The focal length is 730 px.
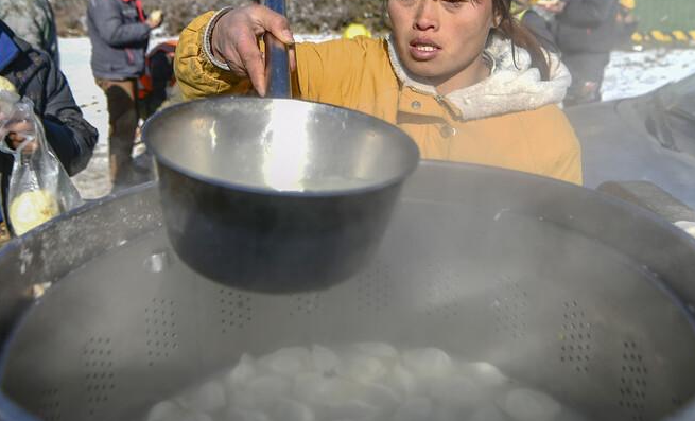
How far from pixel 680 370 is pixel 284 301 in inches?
32.5

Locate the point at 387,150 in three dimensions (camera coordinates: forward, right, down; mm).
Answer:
(1339, 74, -112)

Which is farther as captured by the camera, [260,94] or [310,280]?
[260,94]

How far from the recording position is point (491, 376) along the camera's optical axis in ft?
5.16

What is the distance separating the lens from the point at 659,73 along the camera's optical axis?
36.6ft

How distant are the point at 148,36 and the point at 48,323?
565 centimetres

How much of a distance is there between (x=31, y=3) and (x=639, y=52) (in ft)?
38.5

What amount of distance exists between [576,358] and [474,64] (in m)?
0.87

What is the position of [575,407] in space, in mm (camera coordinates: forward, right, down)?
(1480, 455, 392)

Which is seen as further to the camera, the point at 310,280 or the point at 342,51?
the point at 342,51

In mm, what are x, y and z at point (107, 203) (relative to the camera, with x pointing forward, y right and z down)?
(1456, -479, -16)

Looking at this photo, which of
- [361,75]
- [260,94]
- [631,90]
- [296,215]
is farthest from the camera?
[631,90]

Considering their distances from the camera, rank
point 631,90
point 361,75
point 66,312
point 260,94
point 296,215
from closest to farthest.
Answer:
point 296,215, point 66,312, point 260,94, point 361,75, point 631,90

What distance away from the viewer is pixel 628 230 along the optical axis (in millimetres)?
1373

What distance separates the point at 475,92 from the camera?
1.87 meters

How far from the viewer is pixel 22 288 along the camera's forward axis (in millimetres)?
1212

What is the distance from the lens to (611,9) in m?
6.62

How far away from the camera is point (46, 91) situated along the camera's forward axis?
8.37ft

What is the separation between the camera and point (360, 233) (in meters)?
1.12

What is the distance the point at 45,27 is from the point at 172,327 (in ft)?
13.5

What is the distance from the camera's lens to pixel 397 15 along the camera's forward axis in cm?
188

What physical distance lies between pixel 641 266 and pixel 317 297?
693mm

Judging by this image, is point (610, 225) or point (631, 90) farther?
point (631, 90)
